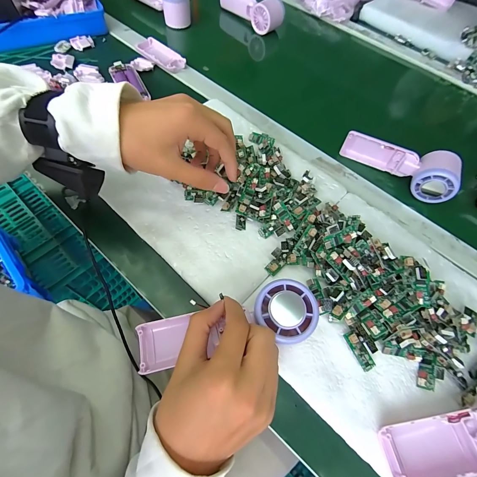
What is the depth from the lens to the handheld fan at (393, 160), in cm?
39.2
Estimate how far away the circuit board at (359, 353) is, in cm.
27.0
